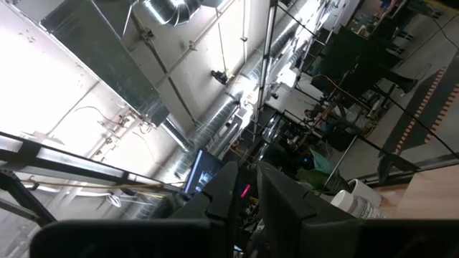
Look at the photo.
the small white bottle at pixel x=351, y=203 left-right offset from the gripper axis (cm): 20.4 to the right
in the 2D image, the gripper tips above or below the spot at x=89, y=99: below
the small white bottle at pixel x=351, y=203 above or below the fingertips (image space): below
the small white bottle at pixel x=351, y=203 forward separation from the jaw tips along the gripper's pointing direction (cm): 23.3
